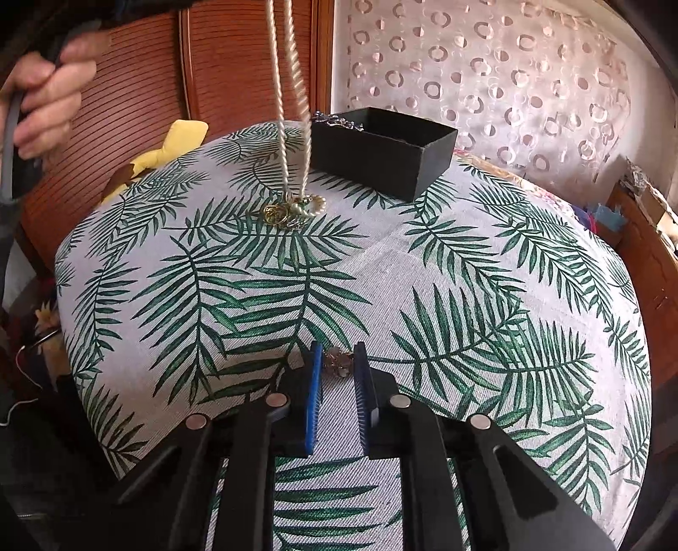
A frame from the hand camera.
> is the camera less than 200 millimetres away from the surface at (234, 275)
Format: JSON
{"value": true}
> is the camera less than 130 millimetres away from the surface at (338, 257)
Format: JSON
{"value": false}
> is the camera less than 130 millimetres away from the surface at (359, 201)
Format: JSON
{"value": false}
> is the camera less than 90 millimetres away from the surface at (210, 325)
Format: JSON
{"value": false}
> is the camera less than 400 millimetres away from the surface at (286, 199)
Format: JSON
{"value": true}
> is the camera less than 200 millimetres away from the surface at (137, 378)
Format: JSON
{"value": true}
